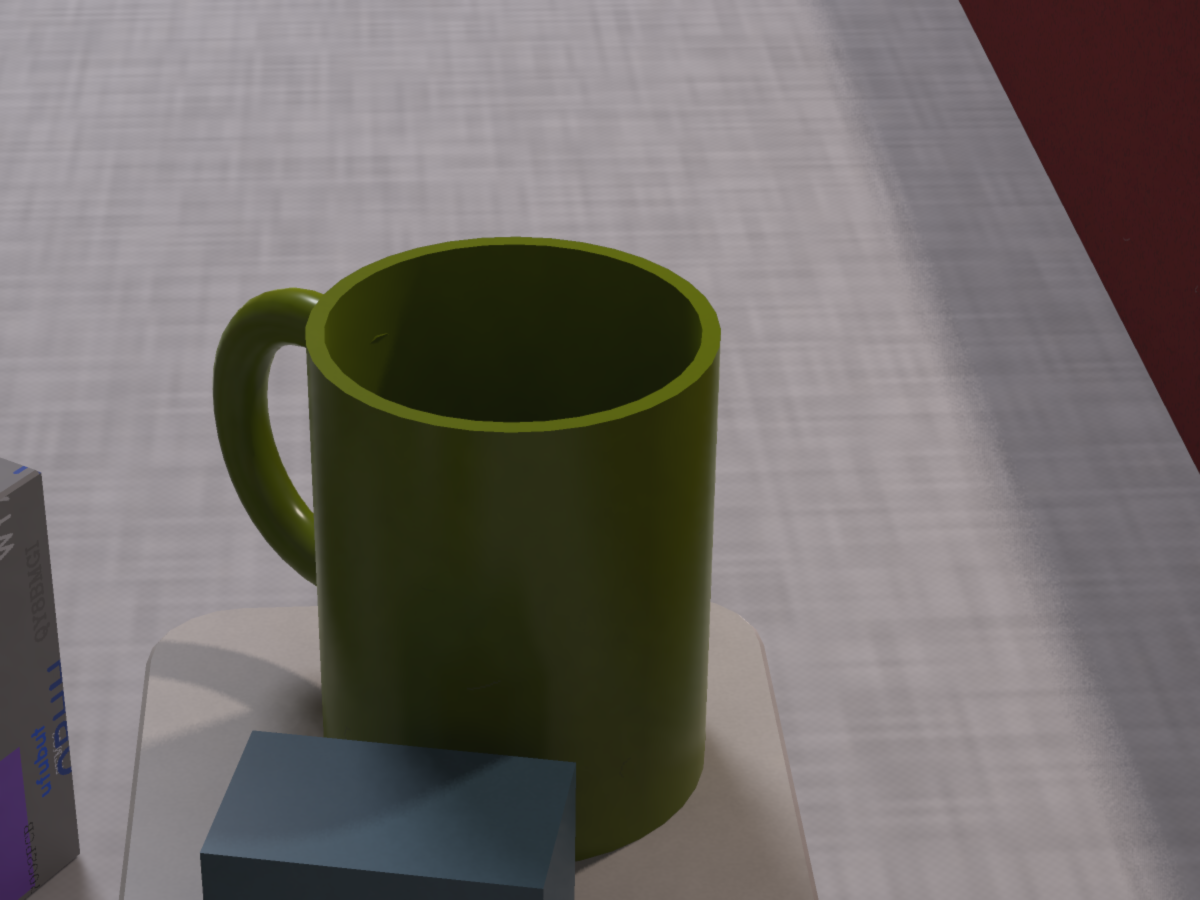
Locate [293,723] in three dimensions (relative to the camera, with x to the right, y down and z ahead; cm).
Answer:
(-5.4, 4.9, 50.2)

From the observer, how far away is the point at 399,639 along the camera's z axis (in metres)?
0.451

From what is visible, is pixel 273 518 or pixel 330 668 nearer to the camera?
pixel 330 668

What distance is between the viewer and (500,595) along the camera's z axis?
44.0 cm

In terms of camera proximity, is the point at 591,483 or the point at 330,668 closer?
the point at 591,483

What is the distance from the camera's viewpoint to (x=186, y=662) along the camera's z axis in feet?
1.698

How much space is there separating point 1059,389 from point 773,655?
0.158m

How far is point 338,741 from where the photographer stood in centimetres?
44.6

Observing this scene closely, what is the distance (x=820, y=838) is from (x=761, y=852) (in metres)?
0.144

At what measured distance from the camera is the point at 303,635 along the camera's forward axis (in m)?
0.526

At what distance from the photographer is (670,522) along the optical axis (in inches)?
17.61

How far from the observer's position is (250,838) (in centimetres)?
42.5

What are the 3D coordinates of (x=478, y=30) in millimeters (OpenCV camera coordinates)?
(-43, -150, 1009)

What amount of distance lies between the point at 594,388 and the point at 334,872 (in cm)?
10.9

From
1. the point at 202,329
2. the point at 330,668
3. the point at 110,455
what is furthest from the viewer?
the point at 202,329

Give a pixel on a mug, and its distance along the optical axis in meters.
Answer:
(501, 524), 0.434 meters

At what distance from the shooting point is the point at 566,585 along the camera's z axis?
441 millimetres

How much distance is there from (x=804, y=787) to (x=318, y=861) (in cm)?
22.7
